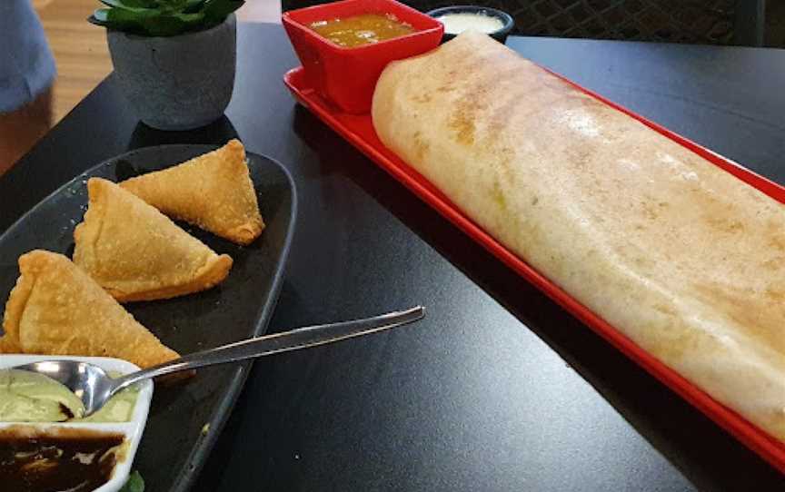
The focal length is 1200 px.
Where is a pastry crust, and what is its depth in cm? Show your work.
Position in the image: (141, 249)
Edge pixels: (84, 220), (213, 285)
Apparent size = √((213 - 84)² + (285 - 220)²) = 144 px
Real size ≈ 7.3 cm
Depth = focal length · real size / apparent size = 1200 · 7.3 / 144 = 60.8 cm
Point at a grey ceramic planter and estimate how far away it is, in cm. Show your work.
Position in the image: (177, 74)
Edge pixels: (116, 77), (233, 72)
Apparent size = √((233 - 116)² + (77 - 72)²) = 117 px
Real size ≈ 7.2 cm
Depth = focal length · real size / apparent size = 1200 · 7.2 / 117 = 73.8 cm
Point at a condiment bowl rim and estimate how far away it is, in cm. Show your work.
Position in the image: (476, 10)
Edge pixels: (426, 12), (514, 21)
Apparent size = √((514 - 426)² + (21 - 12)²) = 88 px
Real size ≈ 6.2 cm
Depth = focal length · real size / apparent size = 1200 · 6.2 / 88 = 84.5 cm
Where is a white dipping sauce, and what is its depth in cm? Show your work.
Position in the image: (470, 23)
Edge pixels: (436, 19), (503, 24)
Apparent size = √((503 - 436)² + (24 - 19)²) = 67 px
Real size ≈ 4.7 cm
Depth = focal length · real size / apparent size = 1200 · 4.7 / 67 = 84.2 cm
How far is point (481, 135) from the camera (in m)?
0.657
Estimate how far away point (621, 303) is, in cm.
56.3
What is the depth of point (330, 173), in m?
0.713
